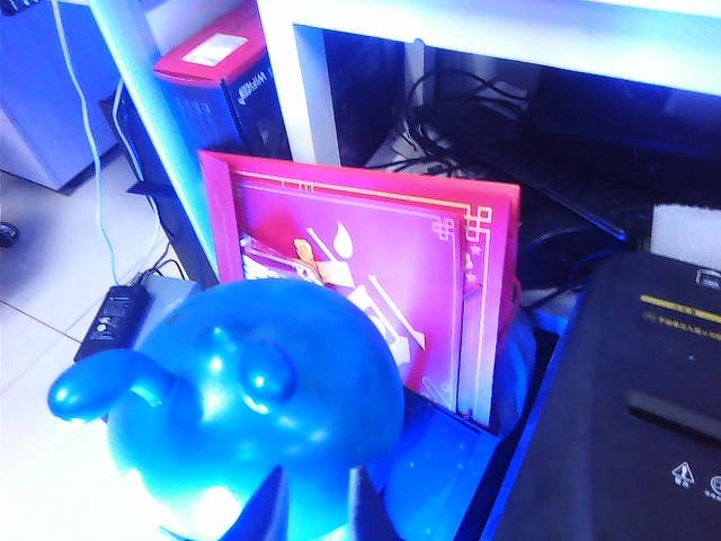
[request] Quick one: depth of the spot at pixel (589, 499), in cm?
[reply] 32.5 centimetres
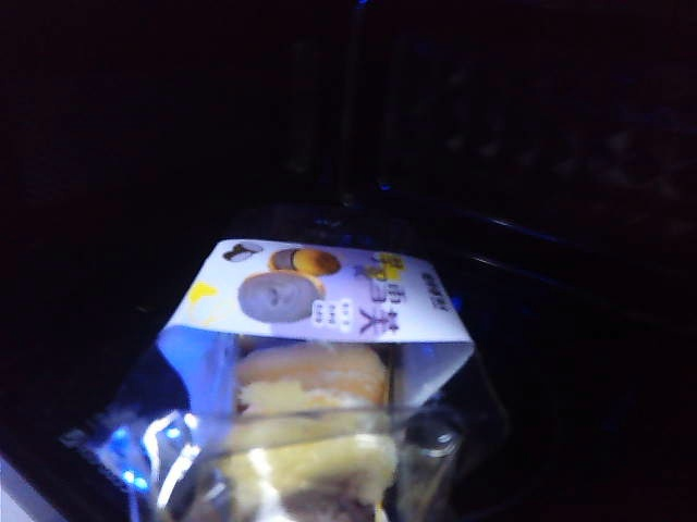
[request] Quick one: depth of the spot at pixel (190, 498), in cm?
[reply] 7.6 centimetres
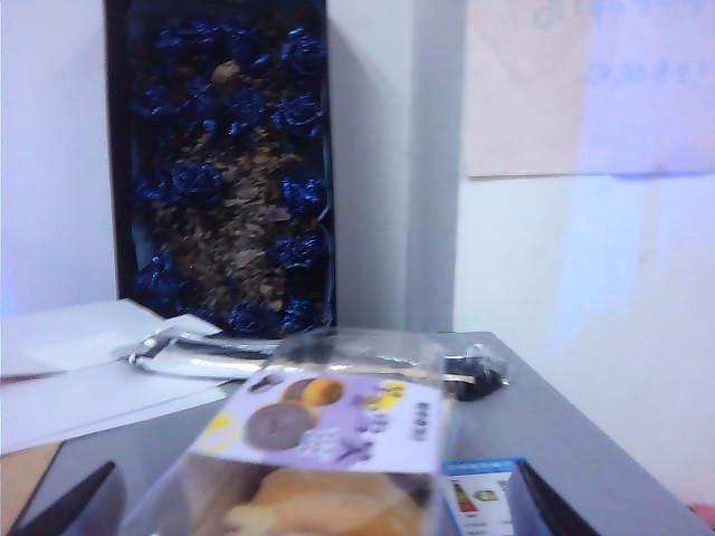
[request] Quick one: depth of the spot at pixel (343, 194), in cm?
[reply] 64.7 centimetres
